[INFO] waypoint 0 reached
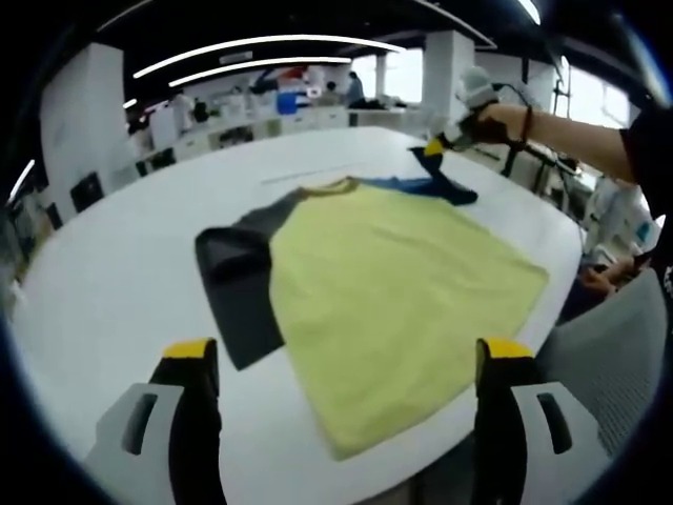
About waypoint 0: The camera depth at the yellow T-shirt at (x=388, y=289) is 25 centimeters.
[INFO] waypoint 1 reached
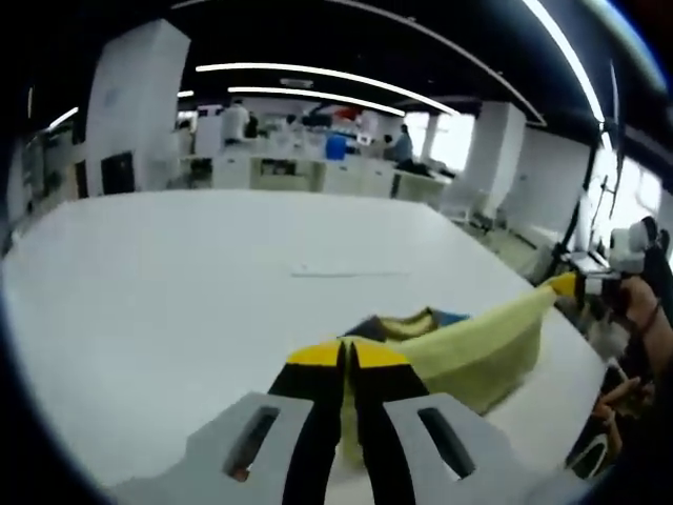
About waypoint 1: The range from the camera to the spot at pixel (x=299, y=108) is 519 centimeters.
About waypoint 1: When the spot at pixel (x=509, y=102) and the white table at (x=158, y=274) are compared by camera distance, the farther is the spot at pixel (x=509, y=102).
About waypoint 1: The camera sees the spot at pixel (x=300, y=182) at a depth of 452 centimeters.
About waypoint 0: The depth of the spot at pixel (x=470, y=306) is 22 centimeters.
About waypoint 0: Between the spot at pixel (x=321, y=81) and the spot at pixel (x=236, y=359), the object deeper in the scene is the spot at pixel (x=321, y=81).
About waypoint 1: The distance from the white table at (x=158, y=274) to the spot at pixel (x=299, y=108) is 626 centimeters.
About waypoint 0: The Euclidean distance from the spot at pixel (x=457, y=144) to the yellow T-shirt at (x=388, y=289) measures 27 centimeters.
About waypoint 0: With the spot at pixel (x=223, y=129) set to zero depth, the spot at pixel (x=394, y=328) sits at -162 centimeters.
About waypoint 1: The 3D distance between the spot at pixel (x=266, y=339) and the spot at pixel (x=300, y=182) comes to 457 centimeters.
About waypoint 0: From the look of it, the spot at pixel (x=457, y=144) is 31 centimeters from the camera.
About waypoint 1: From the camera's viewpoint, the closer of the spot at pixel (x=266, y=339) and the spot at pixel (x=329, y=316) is the spot at pixel (x=266, y=339).
